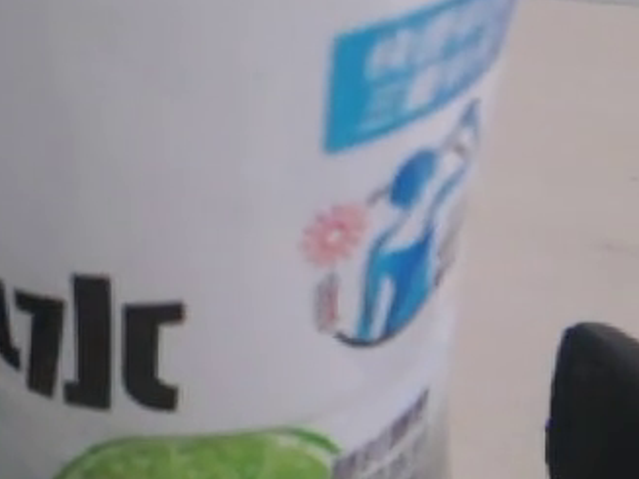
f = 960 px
Locate a label and estimate the distance from the camera (metres). Don't guess: give None if it isn't shown. (163, 245), 0.087 m
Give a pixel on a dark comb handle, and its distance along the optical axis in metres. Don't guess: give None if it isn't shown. None
